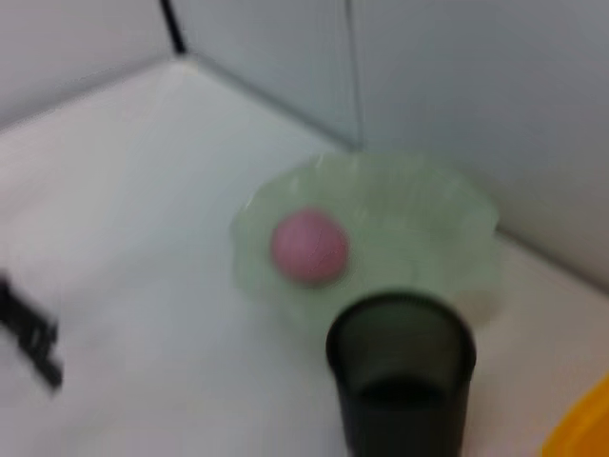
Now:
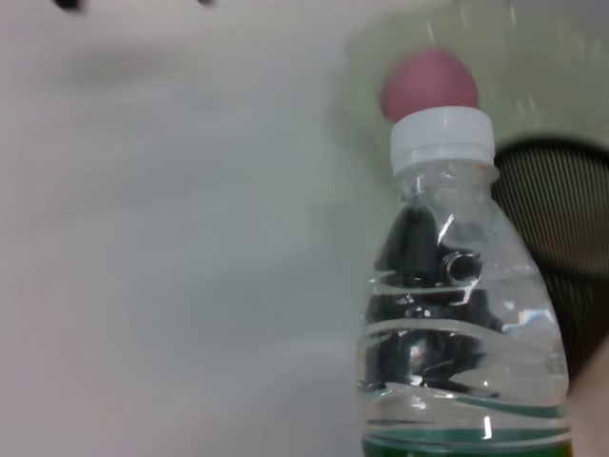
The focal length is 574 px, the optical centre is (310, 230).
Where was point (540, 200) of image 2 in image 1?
[388, 333]
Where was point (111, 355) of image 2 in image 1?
out of view
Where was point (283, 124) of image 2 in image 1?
[195, 293]
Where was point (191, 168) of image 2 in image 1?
[127, 362]
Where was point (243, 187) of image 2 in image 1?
[172, 366]
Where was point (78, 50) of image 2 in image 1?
[11, 277]
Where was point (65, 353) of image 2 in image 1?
out of view
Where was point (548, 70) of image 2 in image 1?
[396, 184]
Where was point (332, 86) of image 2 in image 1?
[230, 242]
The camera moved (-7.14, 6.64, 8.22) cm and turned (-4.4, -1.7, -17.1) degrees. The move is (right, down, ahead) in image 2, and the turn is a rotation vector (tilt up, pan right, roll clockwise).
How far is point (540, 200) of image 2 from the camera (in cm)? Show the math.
Match in image 1: (388, 333)
Lens distortion: small
Without the rotation = (388, 333) rotated by (4.4, 1.7, 17.1) degrees = (377, 310)
Shift in x = 377 − 540 = -163 px
Pixels from centre = 377 − 310 = 67 px
Depth = (focal length × move right − pixels from centre × move ahead) / shift = (574 × (-7.14) − 67 × 8.22) / (-163) = (-4098.36 − 550.74) / (-163) = -4649.1 / (-163) = 28.5 cm
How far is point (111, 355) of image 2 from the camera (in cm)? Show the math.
Match in image 1: out of view, so can't triangulate
Estimated depth ≈ 29.3 cm
